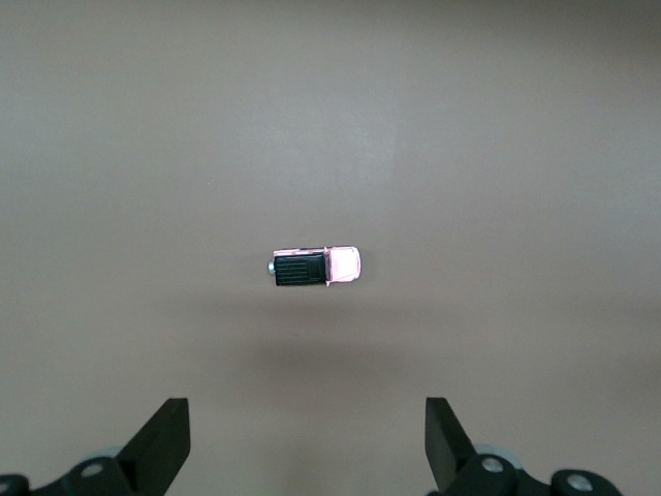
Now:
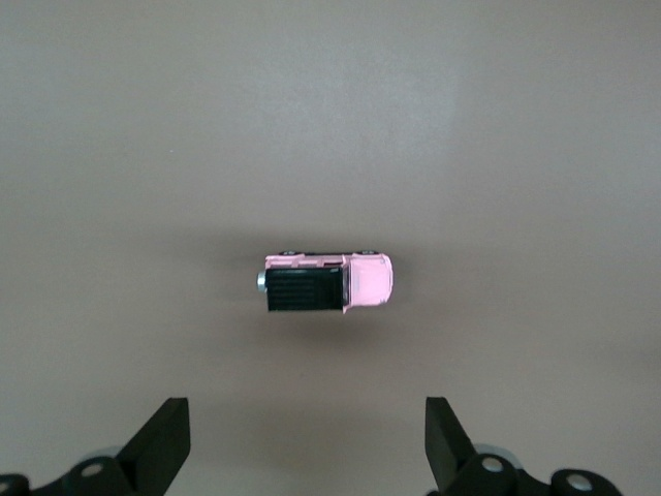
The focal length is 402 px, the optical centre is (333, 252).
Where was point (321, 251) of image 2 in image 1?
[310, 247]
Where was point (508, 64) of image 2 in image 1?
[427, 119]
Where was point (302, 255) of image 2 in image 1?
[297, 249]
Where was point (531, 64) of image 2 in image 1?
[442, 119]
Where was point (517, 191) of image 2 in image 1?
[441, 201]
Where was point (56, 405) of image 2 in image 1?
[124, 367]
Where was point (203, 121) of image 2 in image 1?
[230, 163]
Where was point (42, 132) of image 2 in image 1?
[124, 174]
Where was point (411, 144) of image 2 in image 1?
[368, 172]
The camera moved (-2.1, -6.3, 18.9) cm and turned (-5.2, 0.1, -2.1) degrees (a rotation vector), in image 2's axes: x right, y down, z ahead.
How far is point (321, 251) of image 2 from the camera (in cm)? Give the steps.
Match in image 1: (310, 247)
Lens distortion: small
Without the rotation = (310, 247) rotated by (5.2, -0.1, 2.1) degrees = (310, 210)
Parallax in y = 210 - 251 = -41 px
Pixels from centre = 210 - 252 = -42 px
Depth = (focal length * move down - pixels from centre * move ahead) / parallax = (402 * (-6.3) - (-42) * 18.9) / (-41) = (-2532.6 - (-793.8)) / (-41) = -1738.8 / (-41) = 42.4 cm
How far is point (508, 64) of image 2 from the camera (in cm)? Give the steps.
Match in image 1: (427, 119)
Lens distortion: small
Without the rotation = (427, 119) rotated by (5.2, -0.1, 2.1) degrees = (435, 81)
Parallax in x = 435 - 508 = -73 px
Pixels from centre = 435 - 333 = 102 px
Depth = (focal length * move right - pixels from centre * move ahead) / parallax = (402 * (-2.1) - 102 * 18.9) / (-73) = (-844.2 - 1927.8) / (-73) = -2772 / (-73) = 38.0 cm
